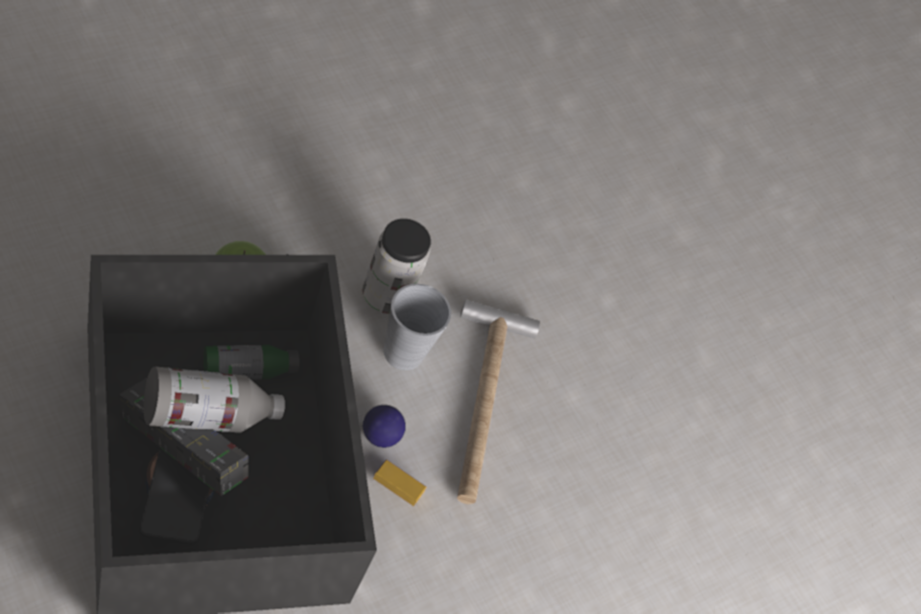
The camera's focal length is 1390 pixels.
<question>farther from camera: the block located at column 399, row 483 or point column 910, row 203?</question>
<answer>Point column 910, row 203 is further.</answer>
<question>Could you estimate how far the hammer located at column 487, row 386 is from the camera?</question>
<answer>The camera is 1.89 meters from the hammer located at column 487, row 386.</answer>
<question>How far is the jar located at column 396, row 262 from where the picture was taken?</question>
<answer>Approximately 1.84 meters.</answer>
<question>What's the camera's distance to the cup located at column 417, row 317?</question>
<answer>Looks like 1.89 meters.</answer>
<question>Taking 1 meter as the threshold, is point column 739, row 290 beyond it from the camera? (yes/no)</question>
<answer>yes</answer>
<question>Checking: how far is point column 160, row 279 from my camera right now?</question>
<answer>Roughly 1.73 meters from the viewpoint.</answer>
